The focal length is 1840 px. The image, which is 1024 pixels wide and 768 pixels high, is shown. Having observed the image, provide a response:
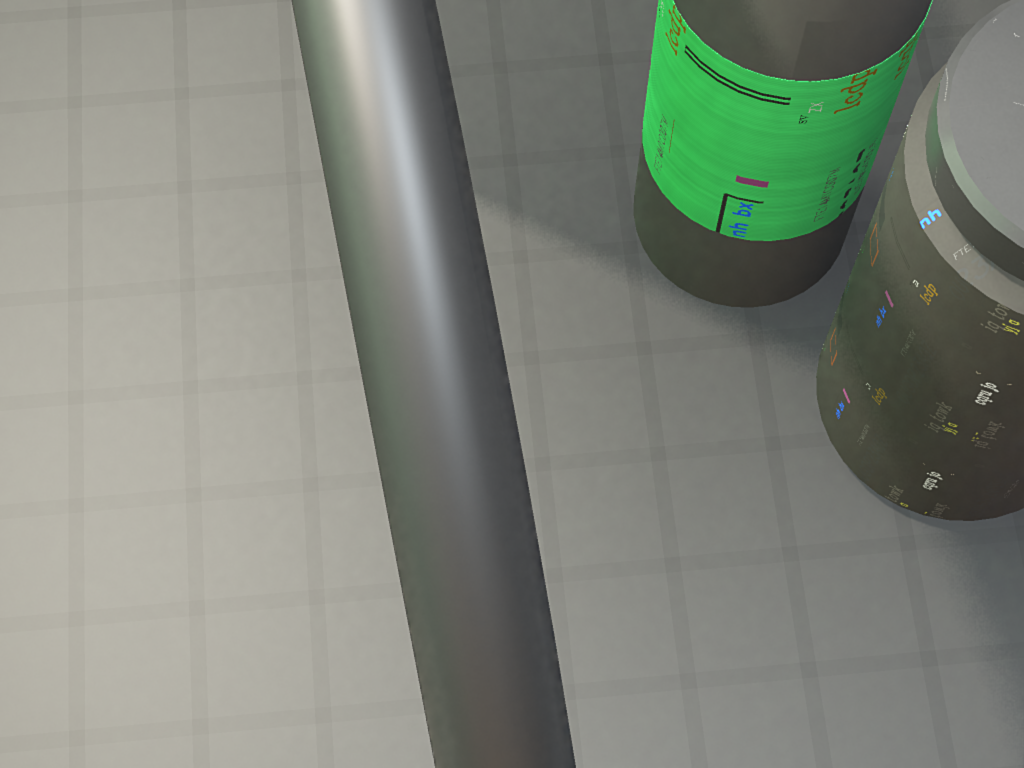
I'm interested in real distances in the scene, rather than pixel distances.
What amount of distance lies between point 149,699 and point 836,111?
22.1cm

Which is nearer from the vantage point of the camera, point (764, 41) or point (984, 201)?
point (984, 201)

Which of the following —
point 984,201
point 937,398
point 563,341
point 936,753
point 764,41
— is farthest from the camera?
point 563,341

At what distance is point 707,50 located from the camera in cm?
40.2

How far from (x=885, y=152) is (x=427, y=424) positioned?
0.37 metres

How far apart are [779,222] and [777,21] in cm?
8.7

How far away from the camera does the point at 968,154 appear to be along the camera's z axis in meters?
0.36

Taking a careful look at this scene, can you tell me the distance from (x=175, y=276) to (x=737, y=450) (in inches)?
6.32

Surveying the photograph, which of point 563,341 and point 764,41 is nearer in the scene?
point 764,41

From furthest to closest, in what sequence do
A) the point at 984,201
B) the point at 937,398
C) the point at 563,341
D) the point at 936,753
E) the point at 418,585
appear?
the point at 563,341 > the point at 936,753 > the point at 937,398 > the point at 984,201 > the point at 418,585

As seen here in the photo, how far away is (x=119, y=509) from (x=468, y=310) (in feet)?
1.05

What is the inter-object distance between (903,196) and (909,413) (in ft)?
0.22

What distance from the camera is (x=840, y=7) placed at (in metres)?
0.37

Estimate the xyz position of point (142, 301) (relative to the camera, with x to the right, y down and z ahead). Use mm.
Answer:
(-101, -23, 504)

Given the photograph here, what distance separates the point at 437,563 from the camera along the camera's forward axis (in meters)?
0.18

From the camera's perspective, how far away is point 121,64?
21.00 inches

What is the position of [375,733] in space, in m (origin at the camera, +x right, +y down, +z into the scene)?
(-0.034, 0.087, 0.458)

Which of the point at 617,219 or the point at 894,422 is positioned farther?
the point at 617,219

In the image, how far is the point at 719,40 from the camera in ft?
1.30

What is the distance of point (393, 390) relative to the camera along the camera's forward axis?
178 millimetres

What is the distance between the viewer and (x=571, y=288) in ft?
1.66

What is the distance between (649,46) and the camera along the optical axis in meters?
0.54

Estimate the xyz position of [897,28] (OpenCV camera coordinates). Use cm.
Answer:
(8.1, -7.5, 38.9)
